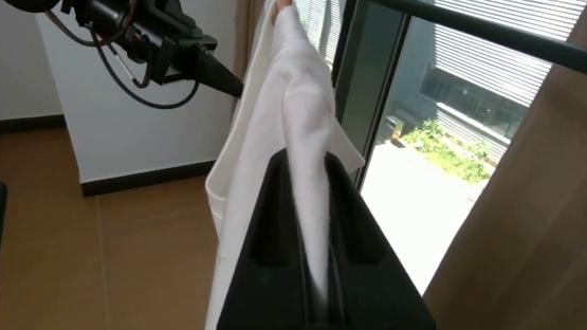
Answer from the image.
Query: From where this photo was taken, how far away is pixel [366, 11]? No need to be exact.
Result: Maybe 69 cm.
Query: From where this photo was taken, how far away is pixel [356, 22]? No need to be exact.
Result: Maybe 69 cm.
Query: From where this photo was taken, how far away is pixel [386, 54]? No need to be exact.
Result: Maybe 75 cm.
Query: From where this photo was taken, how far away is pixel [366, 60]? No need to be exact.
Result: Maybe 74 cm.
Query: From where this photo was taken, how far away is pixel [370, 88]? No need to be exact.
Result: Maybe 77 cm.
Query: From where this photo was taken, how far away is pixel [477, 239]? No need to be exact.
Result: Maybe 53 cm.
